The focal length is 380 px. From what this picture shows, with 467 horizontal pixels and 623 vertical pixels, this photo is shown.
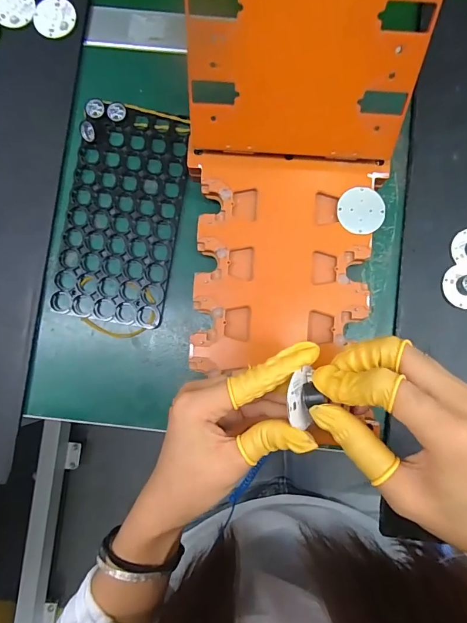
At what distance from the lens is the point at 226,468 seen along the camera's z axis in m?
0.230

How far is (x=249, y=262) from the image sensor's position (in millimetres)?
319

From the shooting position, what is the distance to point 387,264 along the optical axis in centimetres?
34.3

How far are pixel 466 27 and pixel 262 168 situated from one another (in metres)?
0.236

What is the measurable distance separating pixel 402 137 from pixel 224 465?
1.062ft

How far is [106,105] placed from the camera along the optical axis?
1.130 ft

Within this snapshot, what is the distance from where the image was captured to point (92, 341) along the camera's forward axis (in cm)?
34.5

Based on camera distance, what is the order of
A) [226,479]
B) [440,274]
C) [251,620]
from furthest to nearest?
[440,274] → [251,620] → [226,479]

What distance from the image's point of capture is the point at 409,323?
1.106 ft

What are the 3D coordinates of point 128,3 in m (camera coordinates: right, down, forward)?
(-0.100, -0.294, 0.367)

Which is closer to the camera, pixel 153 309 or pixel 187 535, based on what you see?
pixel 153 309

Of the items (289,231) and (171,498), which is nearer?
(171,498)

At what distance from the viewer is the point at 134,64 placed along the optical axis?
0.362 m

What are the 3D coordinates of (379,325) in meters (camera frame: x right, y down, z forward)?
(0.130, 0.012, 0.341)

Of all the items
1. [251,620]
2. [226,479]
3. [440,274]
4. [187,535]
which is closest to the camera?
[226,479]

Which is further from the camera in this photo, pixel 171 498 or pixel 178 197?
pixel 178 197

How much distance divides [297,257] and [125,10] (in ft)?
0.960

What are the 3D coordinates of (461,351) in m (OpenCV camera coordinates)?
(0.200, 0.035, 0.334)

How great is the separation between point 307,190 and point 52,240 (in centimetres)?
23.1

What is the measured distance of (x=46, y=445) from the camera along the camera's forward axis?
2.913 ft

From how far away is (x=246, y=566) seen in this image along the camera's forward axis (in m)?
0.351

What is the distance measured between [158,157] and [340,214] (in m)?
0.173

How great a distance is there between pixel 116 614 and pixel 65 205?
1.076 feet
